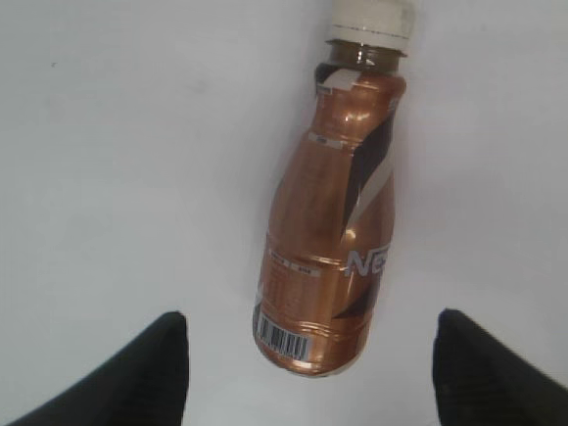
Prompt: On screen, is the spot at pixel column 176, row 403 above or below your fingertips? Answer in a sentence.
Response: In the image, the spot at pixel column 176, row 403 is below the fingertips.

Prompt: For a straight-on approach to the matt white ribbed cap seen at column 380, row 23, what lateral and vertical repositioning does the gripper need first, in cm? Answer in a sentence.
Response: For the TCP to aim directly at the matt white ribbed cap seen at column 380, row 23, the required in-plane correction is 2.6 cm to the right and 7.6 cm up.

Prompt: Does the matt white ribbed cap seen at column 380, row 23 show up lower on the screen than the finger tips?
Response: No.

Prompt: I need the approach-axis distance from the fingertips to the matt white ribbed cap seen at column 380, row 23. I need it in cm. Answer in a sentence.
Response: Along the tool axis, the matt white ribbed cap seen at column 380, row 23 sits beyond the tool tip by 9.2 cm.

